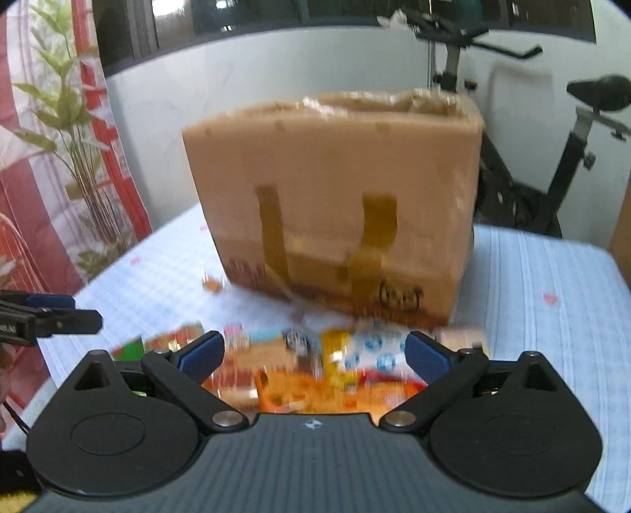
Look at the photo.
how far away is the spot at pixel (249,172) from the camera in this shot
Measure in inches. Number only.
10.7
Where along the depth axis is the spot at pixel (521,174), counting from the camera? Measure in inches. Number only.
40.1
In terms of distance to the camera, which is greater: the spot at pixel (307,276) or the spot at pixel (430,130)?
spot at pixel (307,276)
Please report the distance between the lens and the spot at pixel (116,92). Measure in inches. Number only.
32.6
